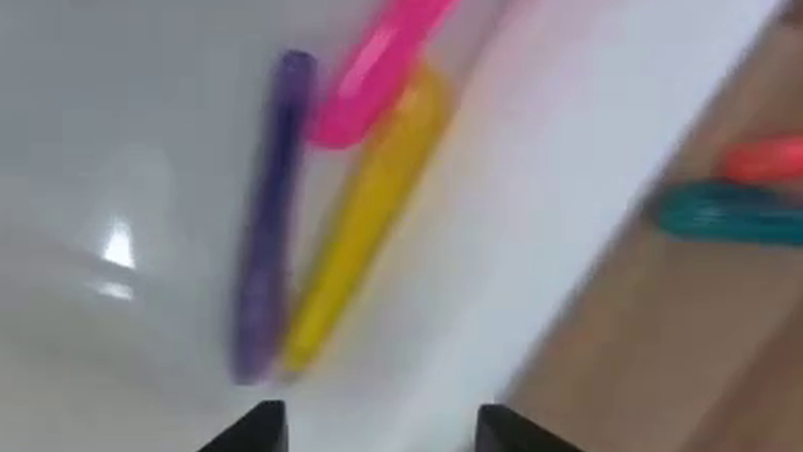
The direction the purple marker @ (x=268, y=214) must move sideways to be horizontally centred in the image is right.
In this shot, the vertical image direction of the yellow marker @ (x=370, y=214) with respect to the pink marker @ (x=393, y=38) is down.
Vertical direction of the purple marker @ (x=268, y=214) from the pink marker @ (x=393, y=38) in the frame: down
With the purple marker @ (x=268, y=214) as the reference, the pink marker @ (x=393, y=38) lies to the right in the picture.
